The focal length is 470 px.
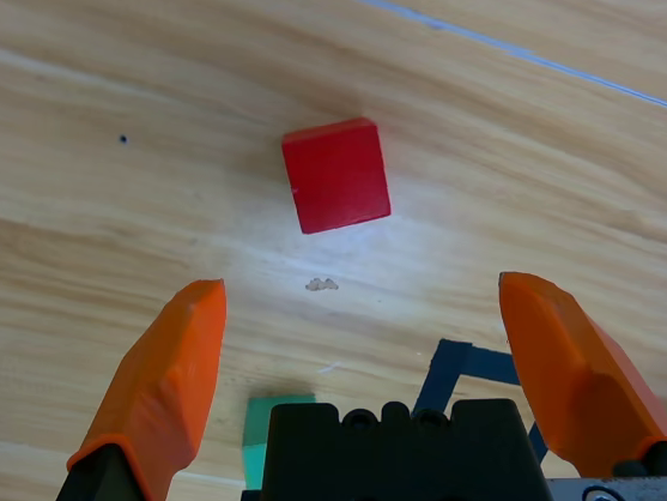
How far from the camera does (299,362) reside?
271mm

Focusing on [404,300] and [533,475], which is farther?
[404,300]

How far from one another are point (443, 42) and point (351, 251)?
0.361 ft

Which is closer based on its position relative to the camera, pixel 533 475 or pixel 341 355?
pixel 533 475

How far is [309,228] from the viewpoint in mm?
209

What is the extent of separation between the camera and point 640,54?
0.756 feet

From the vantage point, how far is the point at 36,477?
28.3 centimetres

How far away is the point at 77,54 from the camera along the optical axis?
0.212m

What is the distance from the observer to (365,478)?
0.067 metres

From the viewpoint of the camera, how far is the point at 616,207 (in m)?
0.255

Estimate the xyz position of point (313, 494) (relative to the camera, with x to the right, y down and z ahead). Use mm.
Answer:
(-3, 34, 65)

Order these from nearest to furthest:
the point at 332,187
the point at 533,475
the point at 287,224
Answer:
the point at 533,475 < the point at 332,187 < the point at 287,224

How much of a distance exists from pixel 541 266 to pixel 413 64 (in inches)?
5.16

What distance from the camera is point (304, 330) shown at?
265 mm

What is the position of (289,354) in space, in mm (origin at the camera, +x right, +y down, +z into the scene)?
(-25, 60, 269)

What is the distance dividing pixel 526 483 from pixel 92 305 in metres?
0.242

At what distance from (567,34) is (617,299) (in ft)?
0.496
